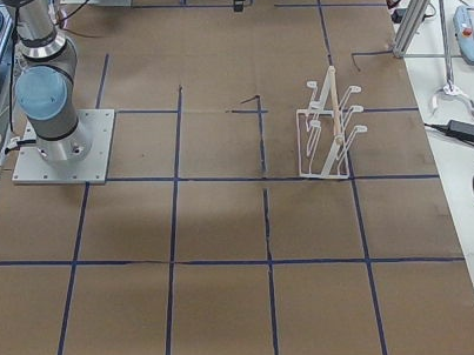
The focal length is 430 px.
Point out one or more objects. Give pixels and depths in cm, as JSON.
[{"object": "metal claw tool", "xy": [449, 89], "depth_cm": 140.9}, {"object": "black power adapter", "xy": [459, 128], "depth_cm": 133.6}, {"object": "white wire cup rack", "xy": [324, 140], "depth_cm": 123.4}]
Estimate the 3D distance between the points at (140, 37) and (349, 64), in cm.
69.7
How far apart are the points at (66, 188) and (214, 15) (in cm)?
80.8
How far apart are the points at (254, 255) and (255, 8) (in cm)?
93.5
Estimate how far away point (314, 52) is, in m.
1.418
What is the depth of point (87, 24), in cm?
147.3
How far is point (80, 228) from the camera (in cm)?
111.4
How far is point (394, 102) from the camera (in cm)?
130.8
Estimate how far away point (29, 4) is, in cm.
95.7
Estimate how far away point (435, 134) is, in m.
1.341
